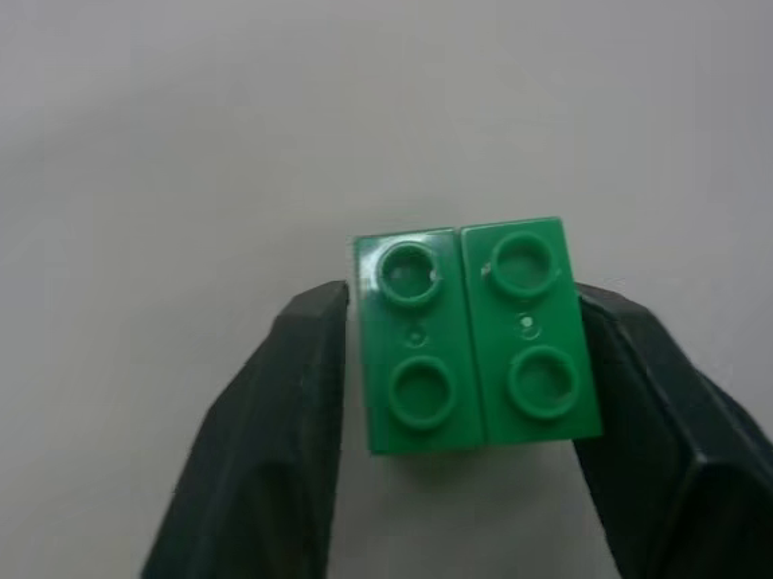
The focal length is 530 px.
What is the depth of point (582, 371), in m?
0.078
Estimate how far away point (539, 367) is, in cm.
7.7
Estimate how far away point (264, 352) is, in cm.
7.7
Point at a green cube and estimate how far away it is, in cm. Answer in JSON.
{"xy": [417, 344], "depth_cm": 8.0}
